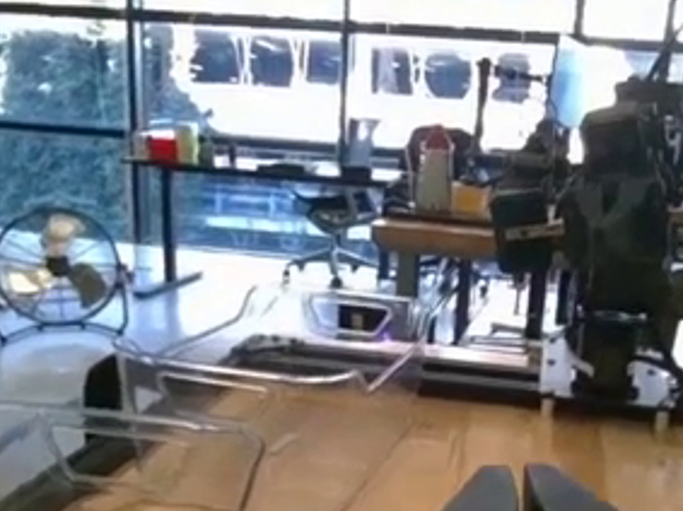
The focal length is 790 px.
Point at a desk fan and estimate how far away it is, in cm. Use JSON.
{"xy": [54, 261], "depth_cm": 398.0}
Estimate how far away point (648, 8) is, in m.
3.936
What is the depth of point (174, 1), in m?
4.347
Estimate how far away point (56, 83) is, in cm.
448.8
